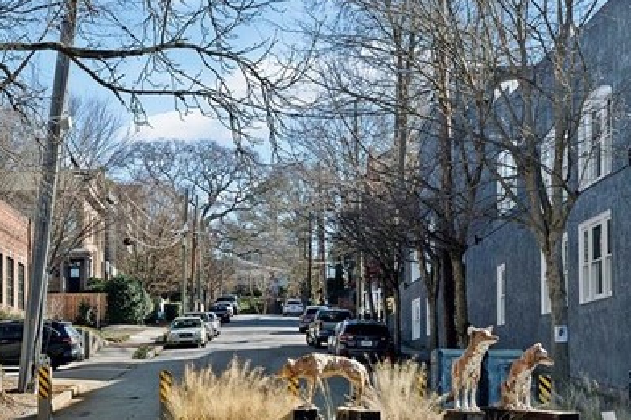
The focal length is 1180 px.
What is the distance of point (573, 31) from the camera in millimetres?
18267

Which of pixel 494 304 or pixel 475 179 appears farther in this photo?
pixel 494 304

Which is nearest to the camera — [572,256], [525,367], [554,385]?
[525,367]

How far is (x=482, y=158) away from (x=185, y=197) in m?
52.1

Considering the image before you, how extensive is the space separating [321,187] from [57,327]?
1224 cm

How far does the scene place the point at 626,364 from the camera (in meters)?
22.2

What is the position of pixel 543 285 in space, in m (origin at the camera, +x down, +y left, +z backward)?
(1.85, -5.57, -29.07)

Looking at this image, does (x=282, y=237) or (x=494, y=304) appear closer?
(x=494, y=304)

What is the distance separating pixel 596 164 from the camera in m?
24.7

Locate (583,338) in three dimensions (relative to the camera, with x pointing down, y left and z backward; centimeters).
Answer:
(274, -570, -2530)

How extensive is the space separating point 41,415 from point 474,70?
9036 mm

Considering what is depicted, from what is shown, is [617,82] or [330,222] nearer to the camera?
[617,82]

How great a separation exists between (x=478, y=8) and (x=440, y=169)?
1166cm

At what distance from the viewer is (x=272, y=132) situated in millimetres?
12787

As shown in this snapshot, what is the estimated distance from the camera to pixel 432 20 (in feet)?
61.6

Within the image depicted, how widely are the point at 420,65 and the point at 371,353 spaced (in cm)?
1708

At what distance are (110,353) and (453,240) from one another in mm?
24023

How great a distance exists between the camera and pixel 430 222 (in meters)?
28.7

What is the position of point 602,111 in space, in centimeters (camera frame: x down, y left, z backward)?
(-183, -535, -2226)

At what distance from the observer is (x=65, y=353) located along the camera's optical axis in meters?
38.1

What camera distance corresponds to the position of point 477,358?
12907mm

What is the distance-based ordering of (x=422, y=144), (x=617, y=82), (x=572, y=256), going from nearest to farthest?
(x=617, y=82) < (x=572, y=256) < (x=422, y=144)

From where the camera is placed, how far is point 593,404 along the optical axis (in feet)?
48.3
